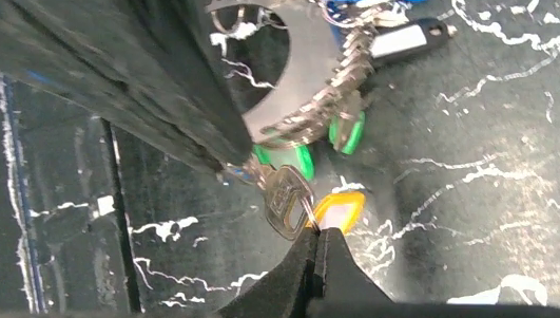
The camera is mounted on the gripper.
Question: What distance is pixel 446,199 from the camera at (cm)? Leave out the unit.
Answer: 21.0

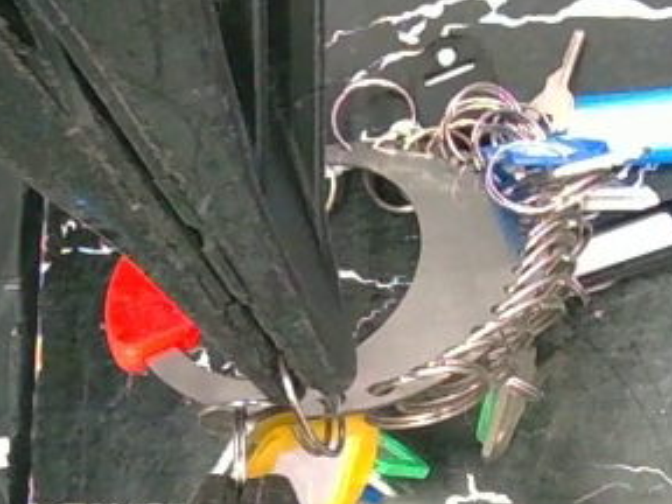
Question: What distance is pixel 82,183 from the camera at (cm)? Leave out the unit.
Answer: 12.5

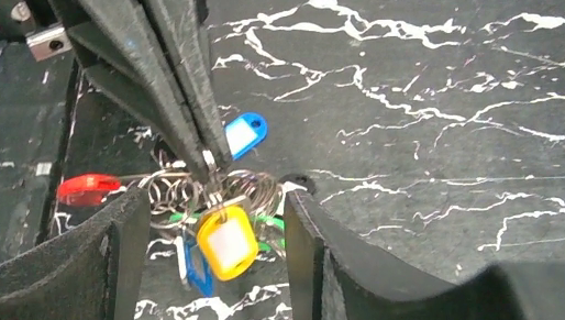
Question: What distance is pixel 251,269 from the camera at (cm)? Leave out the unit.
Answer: 27.9

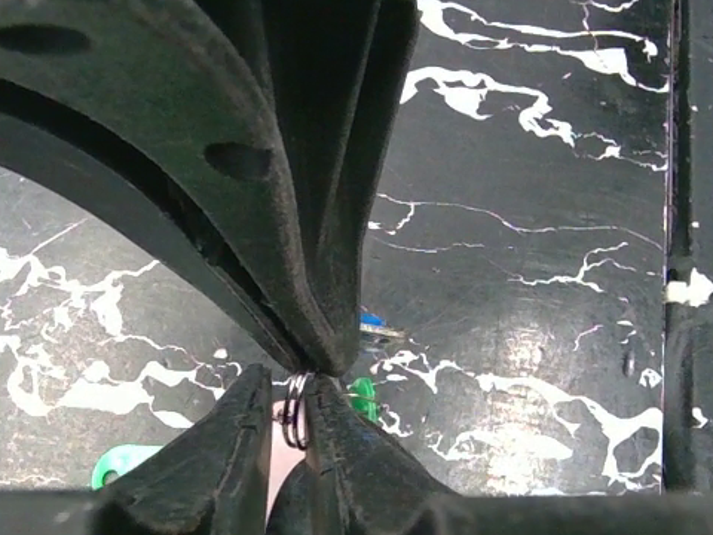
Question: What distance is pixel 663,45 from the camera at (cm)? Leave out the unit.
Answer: 28.3

